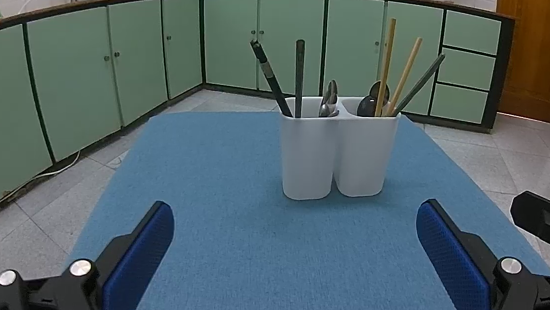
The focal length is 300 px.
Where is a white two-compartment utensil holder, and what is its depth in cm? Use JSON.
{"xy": [307, 137], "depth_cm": 35.5}
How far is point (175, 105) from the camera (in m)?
1.995
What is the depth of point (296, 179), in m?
0.383
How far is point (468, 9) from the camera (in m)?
1.501
